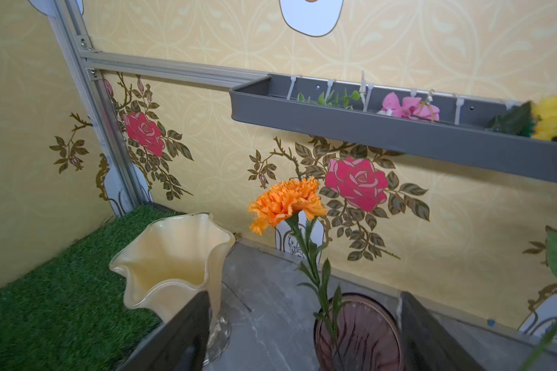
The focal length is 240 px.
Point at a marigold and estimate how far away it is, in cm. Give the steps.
Pixel: (291, 196)
Edge pixels: (254, 213), (317, 194)
Apparent span = sqrt((317 - 254)**2 + (213 - 194)**2) = 66 px
Actual span ~ 6.0 cm
Distance from the camera = focal length * actual span / apparent span = 240 * 6.0 / 66 = 21.8 cm
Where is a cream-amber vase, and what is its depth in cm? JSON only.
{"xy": [170, 265], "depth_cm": 36.5}
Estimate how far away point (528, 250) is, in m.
0.414
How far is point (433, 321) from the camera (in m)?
0.076
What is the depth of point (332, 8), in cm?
35.9
